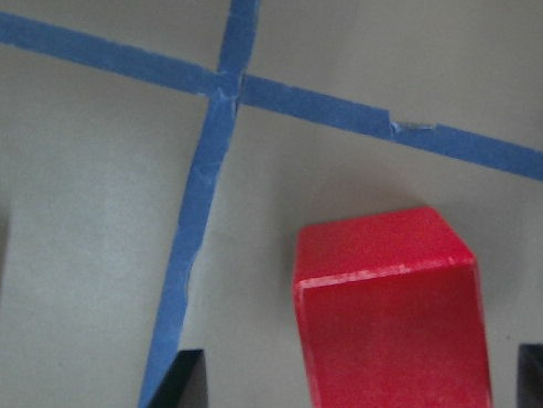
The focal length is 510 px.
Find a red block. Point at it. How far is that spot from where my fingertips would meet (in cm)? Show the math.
Where the fingertips would meet: pixel (359, 361), depth ≈ 16.0 cm
Red block: pixel (388, 302), depth ≈ 13.3 cm
Ahead = object depth − fingertip depth = 13.3 − 16.0 = -2.7 cm
Right of the fingertips ≈ 0.6 cm
Down from the fingertips ≈ -2.5 cm
Straight-line distance = √(ahead² + right² + down²) = √((-2.7)² + 0.6² + (-2.5)²) = 3.7 cm
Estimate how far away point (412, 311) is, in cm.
13.4
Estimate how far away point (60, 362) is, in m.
0.186
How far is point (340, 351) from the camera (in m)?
0.135
